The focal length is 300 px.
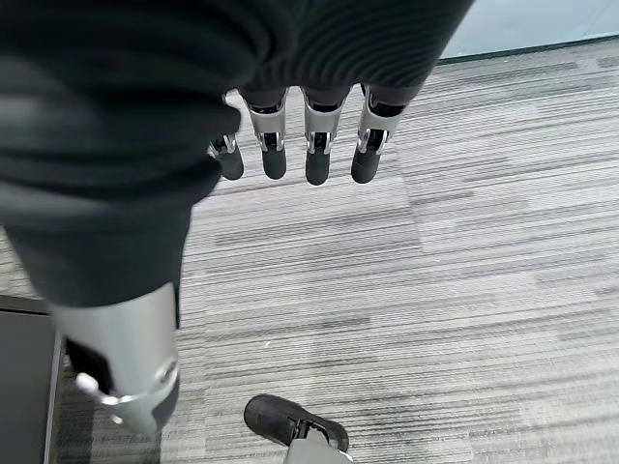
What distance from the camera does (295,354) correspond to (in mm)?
575

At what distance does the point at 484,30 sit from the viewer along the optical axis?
63.8cm

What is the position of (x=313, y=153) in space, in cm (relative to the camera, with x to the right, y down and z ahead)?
(1.1, -5.4, 17.8)

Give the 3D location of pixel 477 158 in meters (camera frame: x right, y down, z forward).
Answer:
(0.383, -0.186, 0.645)

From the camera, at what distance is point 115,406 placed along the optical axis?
0.250ft

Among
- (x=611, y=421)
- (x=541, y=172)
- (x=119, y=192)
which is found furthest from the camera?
(x=541, y=172)

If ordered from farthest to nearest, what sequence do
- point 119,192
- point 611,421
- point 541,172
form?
point 541,172
point 611,421
point 119,192

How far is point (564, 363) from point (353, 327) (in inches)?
13.96

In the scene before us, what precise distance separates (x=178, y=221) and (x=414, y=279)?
0.585 m

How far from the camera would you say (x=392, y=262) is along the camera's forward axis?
0.603 meters

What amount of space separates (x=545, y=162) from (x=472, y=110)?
0.183 meters

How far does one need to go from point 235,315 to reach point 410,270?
0.356 m

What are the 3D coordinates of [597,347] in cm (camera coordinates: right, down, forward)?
(51.7, 17.3, 51.7)

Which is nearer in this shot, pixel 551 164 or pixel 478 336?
pixel 478 336

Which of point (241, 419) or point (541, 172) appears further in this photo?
point (541, 172)

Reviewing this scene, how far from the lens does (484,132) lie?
2.165ft

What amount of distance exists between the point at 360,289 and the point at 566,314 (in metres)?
0.357

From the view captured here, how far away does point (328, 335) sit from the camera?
57.8 cm

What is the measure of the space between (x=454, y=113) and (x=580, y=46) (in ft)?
1.153

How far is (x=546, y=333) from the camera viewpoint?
533 millimetres

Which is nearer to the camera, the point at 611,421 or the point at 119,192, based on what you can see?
the point at 119,192

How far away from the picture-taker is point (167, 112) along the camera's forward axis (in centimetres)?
5.1

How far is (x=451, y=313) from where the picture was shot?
1.842 ft
